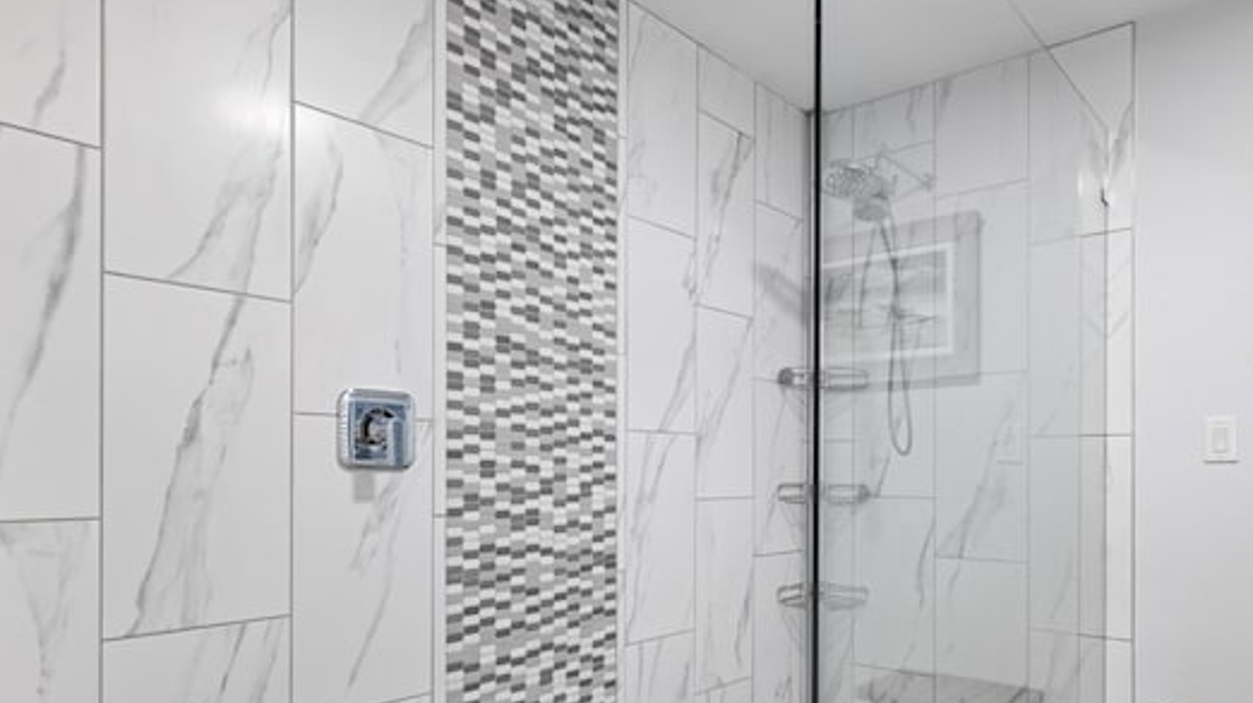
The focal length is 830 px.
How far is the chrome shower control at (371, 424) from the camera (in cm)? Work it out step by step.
Endpoints: (375, 388), (375, 470)
True span ~ 17.4 cm
Apparent span = 470 - 388 = 82 px
Distance from the camera = focal length * true span / apparent span = 830 * 17.4 / 82 = 176.1 cm
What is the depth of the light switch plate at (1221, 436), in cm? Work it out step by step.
Endpoints: (1221, 415), (1221, 464)
True span ~ 13.8 cm
Apparent span = 464 - 415 = 49 px
Distance from the camera = focal length * true span / apparent span = 830 * 13.8 / 49 = 233.8 cm
